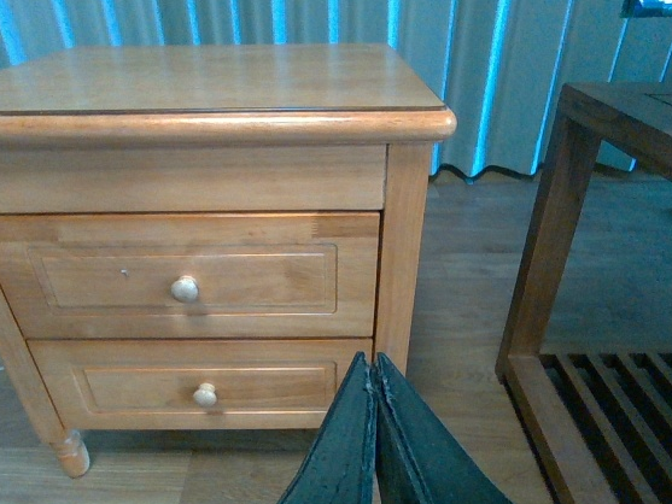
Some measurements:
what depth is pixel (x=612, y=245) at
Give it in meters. about 1.177 m
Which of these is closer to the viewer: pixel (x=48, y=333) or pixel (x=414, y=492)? pixel (x=414, y=492)
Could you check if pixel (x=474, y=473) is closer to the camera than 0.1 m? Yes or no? yes
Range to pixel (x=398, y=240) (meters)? about 0.448 m
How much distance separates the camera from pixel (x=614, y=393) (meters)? about 0.697 m
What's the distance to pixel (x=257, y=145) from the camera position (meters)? about 0.387 m
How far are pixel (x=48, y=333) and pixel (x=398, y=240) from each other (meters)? about 0.376 m
